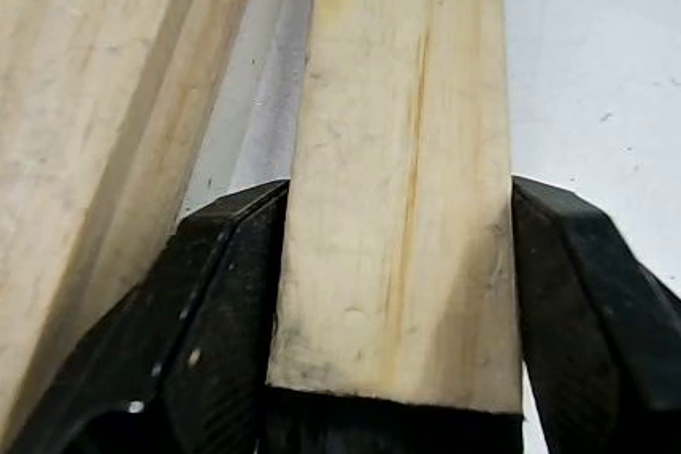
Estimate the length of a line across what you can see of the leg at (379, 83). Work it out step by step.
True size ~ 3.9 cm
Edge pixels: (305, 83), (507, 83)
Size in pixels = 507 - 305 = 202 px
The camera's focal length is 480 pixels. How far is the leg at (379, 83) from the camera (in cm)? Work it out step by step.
Depth = focal length * true size / size in pixels = 480 * 3.9 / 202 = 9.3 cm
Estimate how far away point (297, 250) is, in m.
0.081
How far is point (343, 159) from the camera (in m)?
0.087
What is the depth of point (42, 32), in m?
0.079
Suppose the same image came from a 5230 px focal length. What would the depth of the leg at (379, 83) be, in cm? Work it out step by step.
Depth = focal length * true size / size in pixels = 5230 * 3.9 / 202 = 101.0 cm
